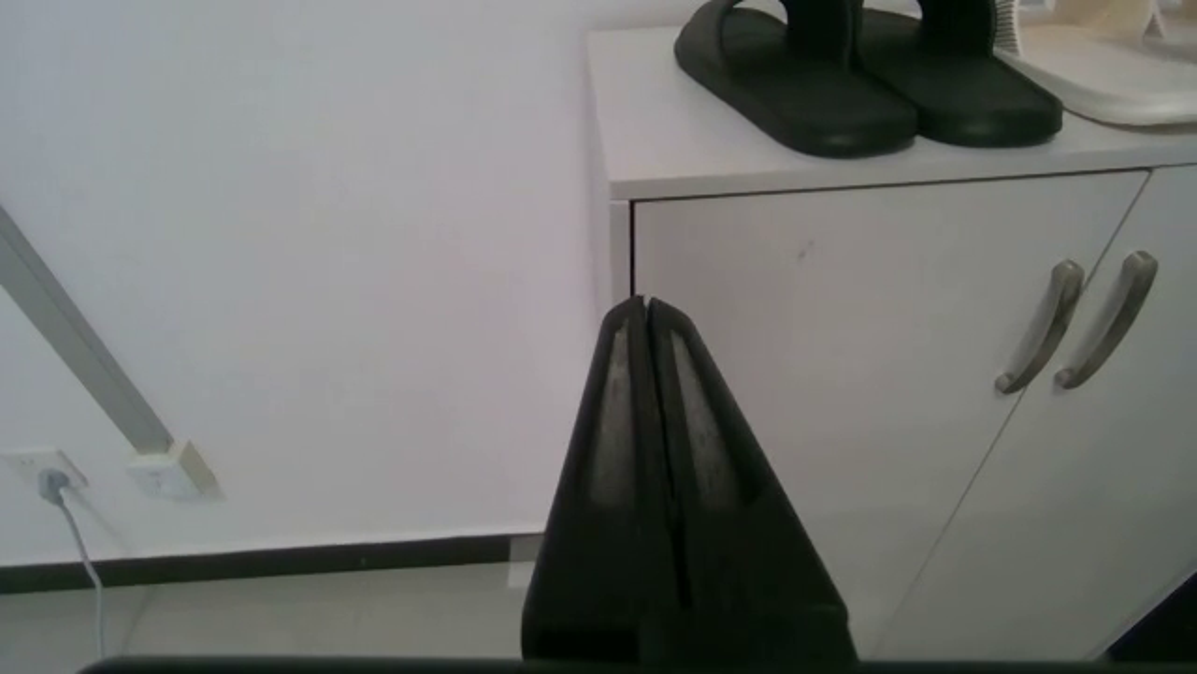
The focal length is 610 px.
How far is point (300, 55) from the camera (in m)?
0.443
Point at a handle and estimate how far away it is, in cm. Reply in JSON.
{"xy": [1141, 264], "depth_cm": 28.3}
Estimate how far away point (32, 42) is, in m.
0.428
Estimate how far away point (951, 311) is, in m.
0.299
